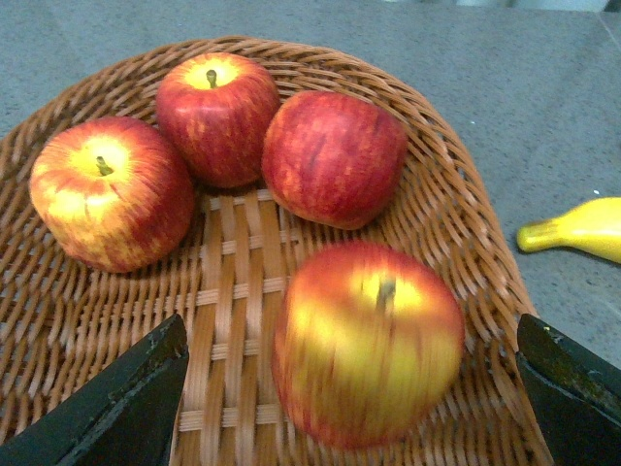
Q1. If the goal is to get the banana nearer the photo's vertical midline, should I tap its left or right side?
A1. right

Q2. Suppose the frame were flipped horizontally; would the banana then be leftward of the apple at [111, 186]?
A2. yes

